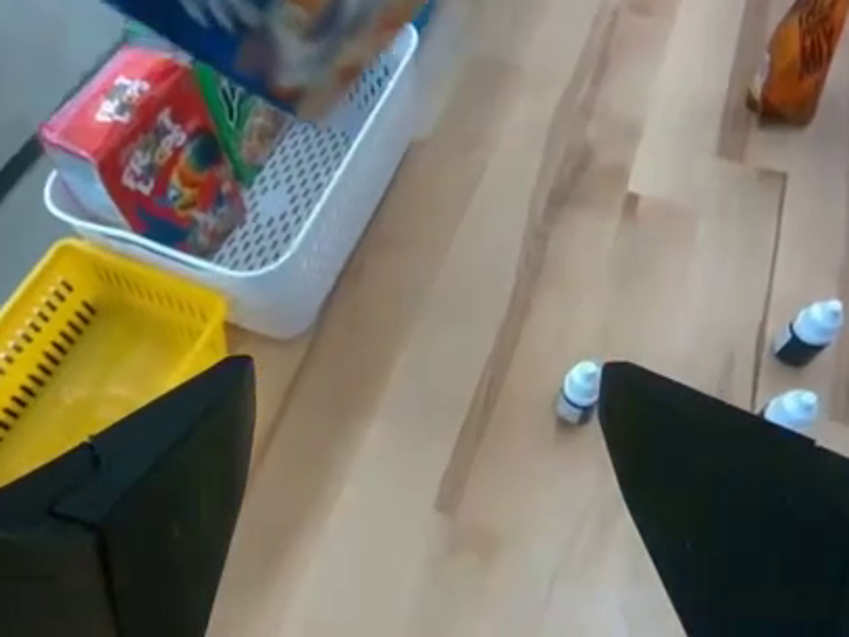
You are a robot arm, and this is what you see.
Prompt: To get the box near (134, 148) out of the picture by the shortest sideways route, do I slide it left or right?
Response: left

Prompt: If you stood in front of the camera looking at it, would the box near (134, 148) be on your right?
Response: yes

